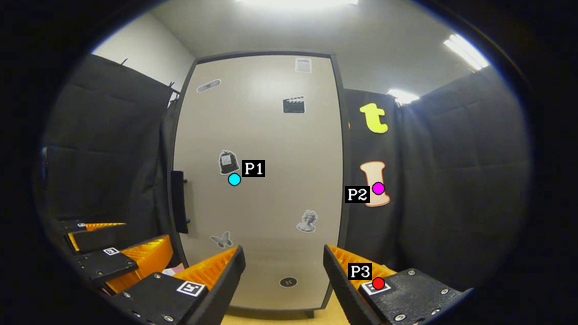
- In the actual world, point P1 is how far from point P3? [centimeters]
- Approx. 29.9 cm.
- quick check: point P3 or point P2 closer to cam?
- Point P3.
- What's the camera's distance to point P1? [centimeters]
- Approx. 30.6 cm.
